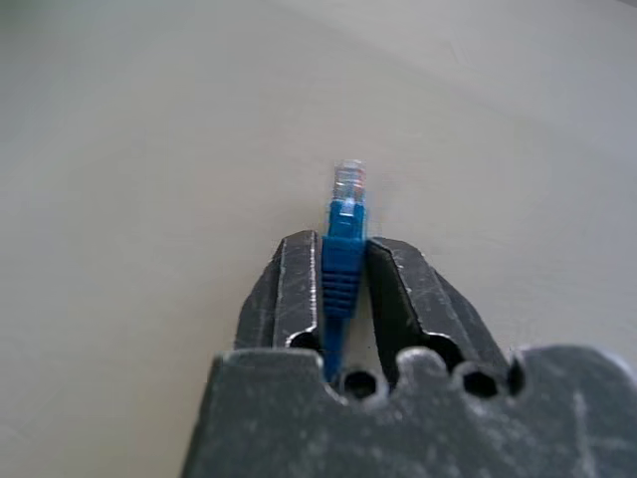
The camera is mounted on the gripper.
- sensor-to-surface at (x=521, y=317) distance (centimetres): 10.4
- the surface at (x=311, y=340) → the surface at (x=435, y=322) length (centimetres): 2.1
- distance to the surface at (x=398, y=58) minus distance to the surface at (x=447, y=246) (centimetres): 2.3
- the surface at (x=244, y=345) depth (from camera) (centimetres): 6.1
- depth reading for the surface at (x=311, y=340) (centimetres): 6.1
